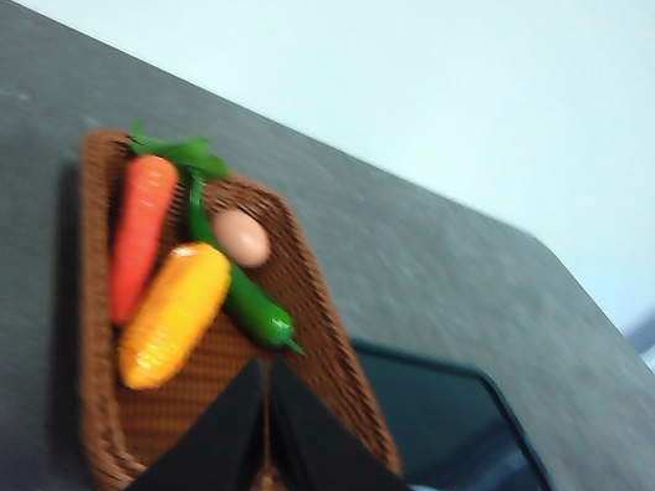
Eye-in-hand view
Figure out whether the green pepper lies left or right of the hand.
left
Figure out whether the corn lies left or right of the hand.
left
Figure out whether the red-orange carrot lies left or right of the hand.
left
Figure out whether the egg lies left or right of the hand.
left
At what distance from the camera does the red-orange carrot appear in cm?
39.6
